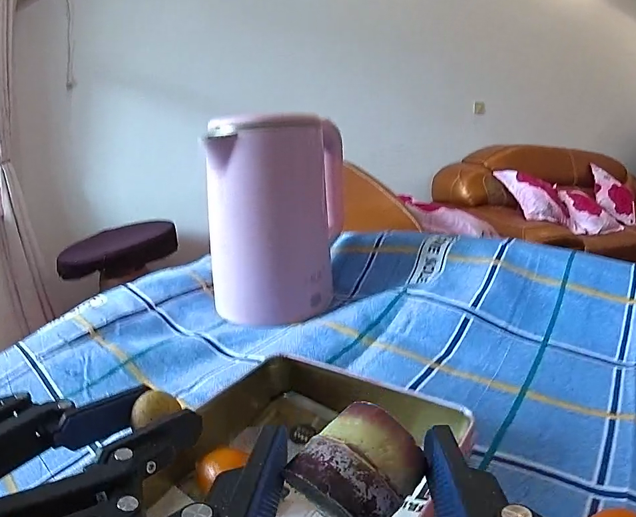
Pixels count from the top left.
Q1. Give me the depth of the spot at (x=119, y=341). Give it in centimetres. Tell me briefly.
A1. The spot at (x=119, y=341) appears at a camera distance of 37.8 cm.

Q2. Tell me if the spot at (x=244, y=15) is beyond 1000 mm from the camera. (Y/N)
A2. Y.

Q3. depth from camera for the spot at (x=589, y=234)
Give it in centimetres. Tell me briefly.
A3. The range from the camera to the spot at (x=589, y=234) is 199.5 cm.

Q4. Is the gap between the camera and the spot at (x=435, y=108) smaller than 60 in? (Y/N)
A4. N.

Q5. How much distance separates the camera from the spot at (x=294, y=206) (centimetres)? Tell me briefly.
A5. The spot at (x=294, y=206) sits 39.9 cm from the camera.

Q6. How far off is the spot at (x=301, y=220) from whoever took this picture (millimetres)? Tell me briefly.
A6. The depth of the spot at (x=301, y=220) is 407 mm.

